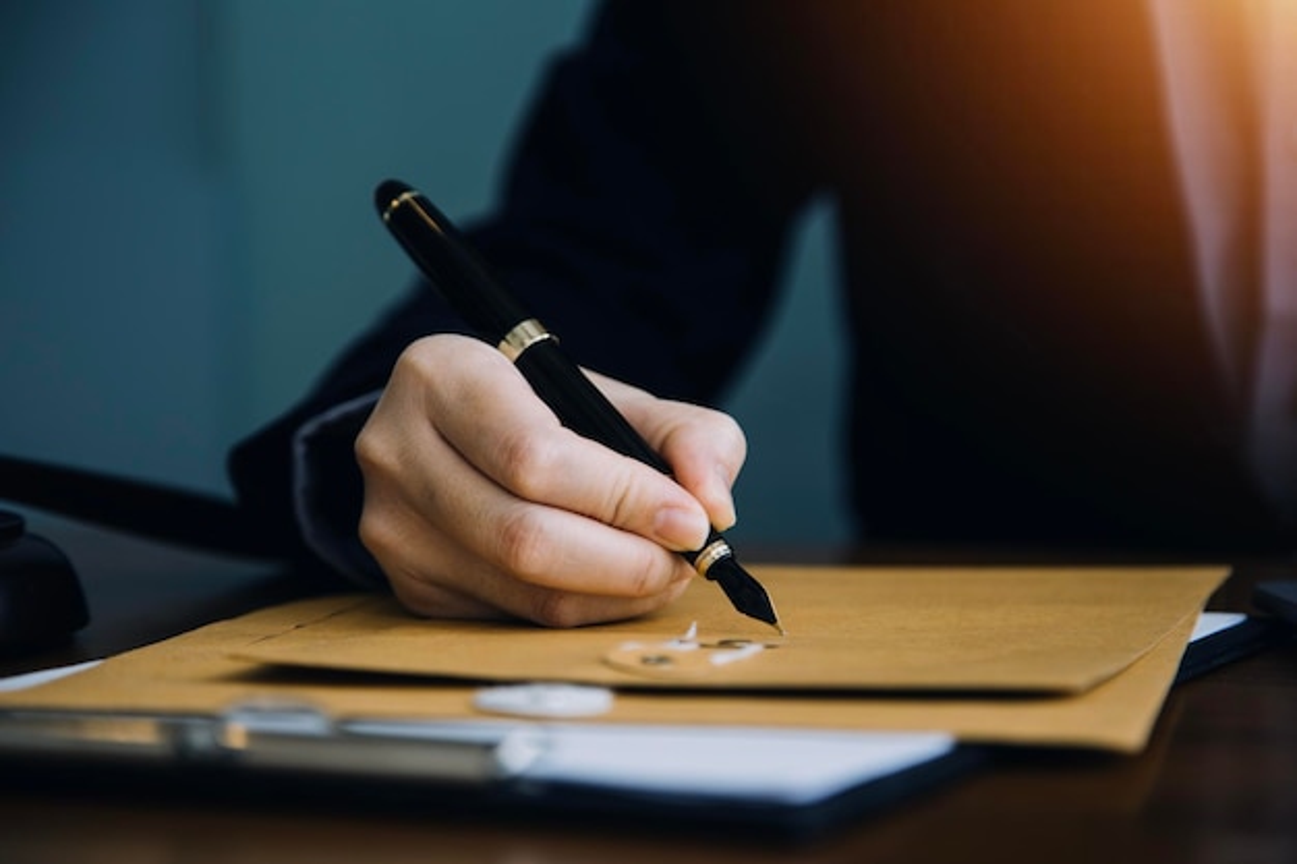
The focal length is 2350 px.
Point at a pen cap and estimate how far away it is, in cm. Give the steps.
Position in the image: (448, 262)
Edges: (382, 183), (508, 330)
Apparent size = √((508 − 382)² + (330 − 183)²) = 194 px
Physical size ≈ 4.5 cm
Depth = focal length × physical size / apparent size = 2350 × 4.5 / 194 = 54.5 cm
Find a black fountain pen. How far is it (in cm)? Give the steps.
Position in the image: (545, 363)
Edges: (380, 185), (782, 632)
Apparent size = √((782 − 380)² + (632 − 185)²) = 601 px
Physical size ≈ 13.6 cm
Depth = focal length × physical size / apparent size = 2350 × 13.6 / 601 = 53.2 cm
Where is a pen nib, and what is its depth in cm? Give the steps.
Position in the image: (744, 591)
Edges: (715, 562), (784, 632)
Apparent size = √((784 − 715)² + (632 − 562)²) = 98 px
Physical size ≈ 2.1 cm
Depth = focal length × physical size / apparent size = 2350 × 2.1 / 98 = 50.4 cm
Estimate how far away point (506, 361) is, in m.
0.519
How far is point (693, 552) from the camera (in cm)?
49.6
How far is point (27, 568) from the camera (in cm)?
51.5
